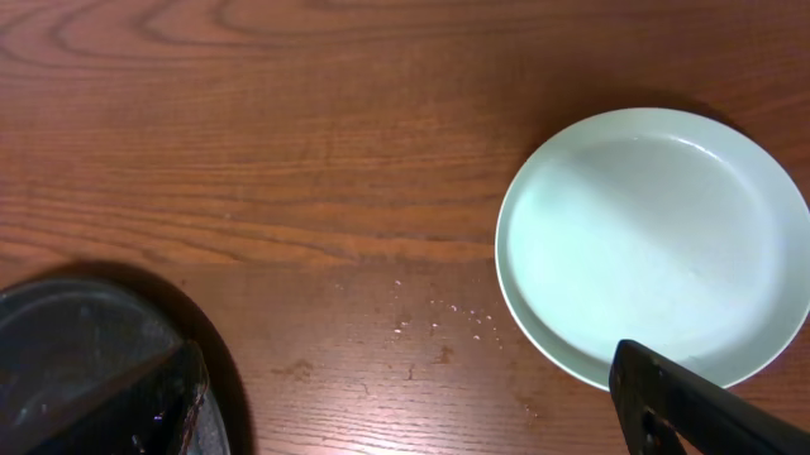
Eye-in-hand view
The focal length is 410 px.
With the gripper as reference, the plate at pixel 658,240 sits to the right.
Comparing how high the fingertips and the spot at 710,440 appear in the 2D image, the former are higher.
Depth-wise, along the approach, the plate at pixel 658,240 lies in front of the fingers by 7 inches.
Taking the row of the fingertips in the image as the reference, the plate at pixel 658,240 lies above it.
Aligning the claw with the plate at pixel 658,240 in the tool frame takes 7 inches right and 2 inches down.
